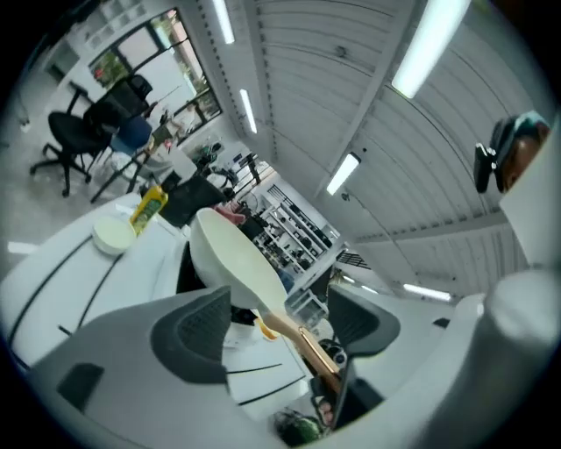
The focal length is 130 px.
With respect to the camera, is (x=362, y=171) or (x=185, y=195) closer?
(x=185, y=195)

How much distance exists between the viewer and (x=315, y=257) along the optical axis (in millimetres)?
3408

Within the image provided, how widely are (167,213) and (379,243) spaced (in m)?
3.767

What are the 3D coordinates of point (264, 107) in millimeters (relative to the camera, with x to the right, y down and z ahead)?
(-292, -2563, 2331)

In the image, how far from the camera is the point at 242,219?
108.69 inches

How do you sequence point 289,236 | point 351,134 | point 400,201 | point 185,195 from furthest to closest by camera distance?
1. point 289,236
2. point 400,201
3. point 351,134
4. point 185,195

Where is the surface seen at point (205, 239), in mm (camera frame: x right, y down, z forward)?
(-114, 24, 194)

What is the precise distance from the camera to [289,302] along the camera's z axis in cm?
343.8

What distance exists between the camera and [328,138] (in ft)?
6.606

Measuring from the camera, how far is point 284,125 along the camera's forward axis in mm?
2592

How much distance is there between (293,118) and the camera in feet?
7.299

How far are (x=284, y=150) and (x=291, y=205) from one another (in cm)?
155.7

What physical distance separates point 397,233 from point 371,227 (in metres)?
0.700

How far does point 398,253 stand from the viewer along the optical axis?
2.394 meters

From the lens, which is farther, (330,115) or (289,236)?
(289,236)

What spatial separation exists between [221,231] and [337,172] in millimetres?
2188

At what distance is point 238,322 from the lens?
254mm
